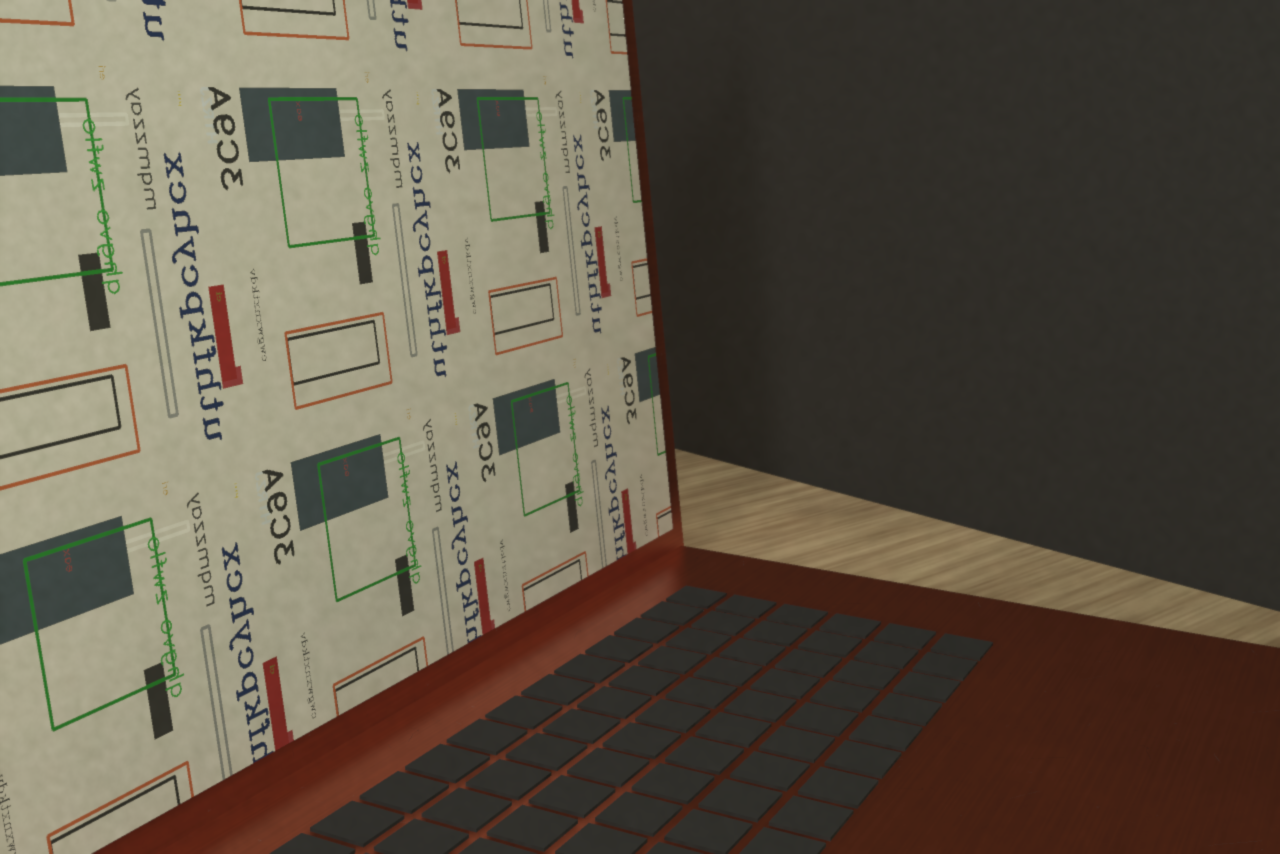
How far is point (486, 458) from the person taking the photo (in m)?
0.47

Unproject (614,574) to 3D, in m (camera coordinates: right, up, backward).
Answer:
(-0.009, -0.053, -0.542)

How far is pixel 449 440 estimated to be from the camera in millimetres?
452

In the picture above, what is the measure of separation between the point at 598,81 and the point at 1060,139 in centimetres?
19.5

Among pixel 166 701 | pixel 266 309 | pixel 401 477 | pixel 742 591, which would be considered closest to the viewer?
pixel 166 701

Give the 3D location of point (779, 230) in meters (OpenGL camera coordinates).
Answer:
(0.067, 0.094, -0.719)

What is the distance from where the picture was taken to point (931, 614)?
517 millimetres

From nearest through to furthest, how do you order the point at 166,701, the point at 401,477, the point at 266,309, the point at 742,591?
1. the point at 166,701
2. the point at 266,309
3. the point at 401,477
4. the point at 742,591

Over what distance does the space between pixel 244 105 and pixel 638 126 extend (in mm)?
211

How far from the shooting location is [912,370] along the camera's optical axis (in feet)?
2.20

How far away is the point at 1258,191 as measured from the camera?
545mm

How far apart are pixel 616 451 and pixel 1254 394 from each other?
23.7 centimetres

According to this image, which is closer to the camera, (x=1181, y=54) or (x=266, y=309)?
(x=266, y=309)

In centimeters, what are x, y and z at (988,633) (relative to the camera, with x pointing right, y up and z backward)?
(11.6, -6.9, -49.9)

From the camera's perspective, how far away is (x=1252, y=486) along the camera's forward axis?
0.56 meters

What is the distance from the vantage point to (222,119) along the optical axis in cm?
36.9

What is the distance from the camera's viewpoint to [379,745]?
0.41 metres

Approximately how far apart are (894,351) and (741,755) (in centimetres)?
31.1

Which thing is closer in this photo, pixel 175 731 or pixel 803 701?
pixel 175 731

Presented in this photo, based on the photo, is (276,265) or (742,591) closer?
(276,265)

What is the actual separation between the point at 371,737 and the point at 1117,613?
0.29 m

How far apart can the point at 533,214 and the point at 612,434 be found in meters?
0.09

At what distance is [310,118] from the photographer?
398mm
